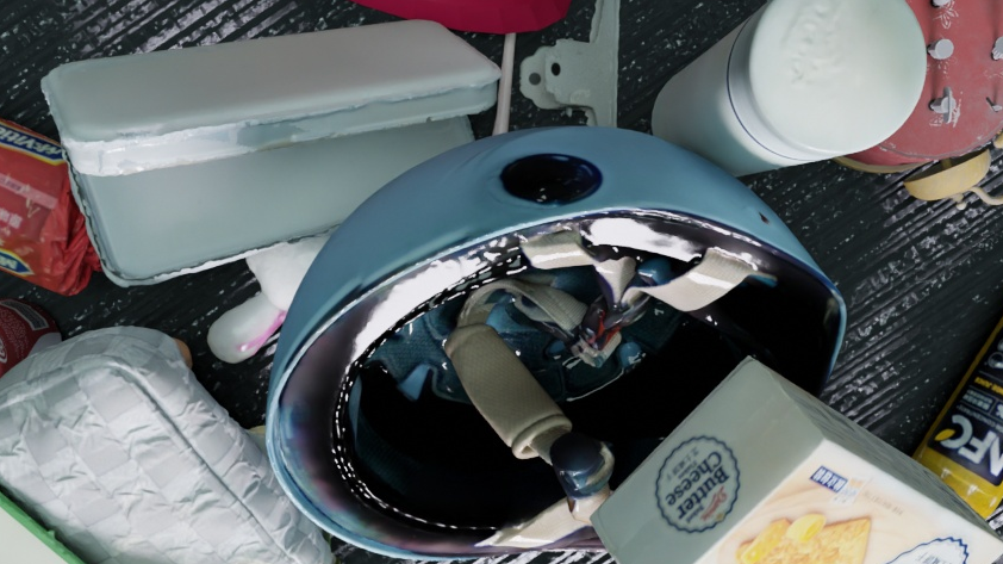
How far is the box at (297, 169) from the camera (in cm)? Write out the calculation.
Edges: (71, 187), (498, 65)
Real size ≈ 22.4 cm
Size in the image = √((498 − 71)² + (187 − 65)²) = 444 px
Focal length ≈ 1090 px
Distance = focal length × real size / size in the image = 1090 × 22.4 / 444 = 55.0 cm
